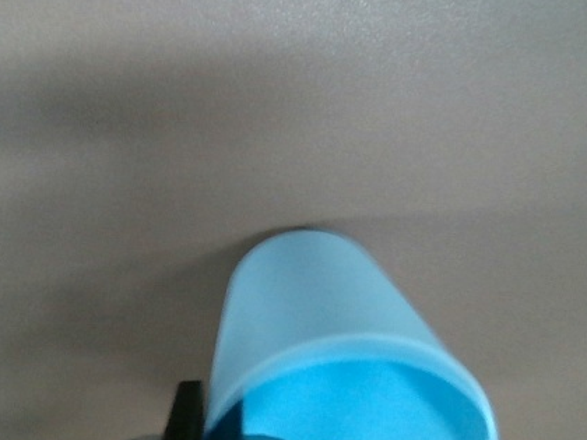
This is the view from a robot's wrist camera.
Answer this for the image: the surface at (48, 109) closer to the camera than the surface at (39, 359)? Format: JSON Answer: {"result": true}
what is distance of the surface at (241, 185) to the camera
[cm] Format: JSON Answer: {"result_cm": 19.7}
Along the viewing direction, how far away is the surface at (130, 176)? [cm] Format: JSON Answer: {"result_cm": 19.2}
How far off is the surface at (238, 182) from whoever took this picture? [cm] Format: JSON Answer: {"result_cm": 19.6}
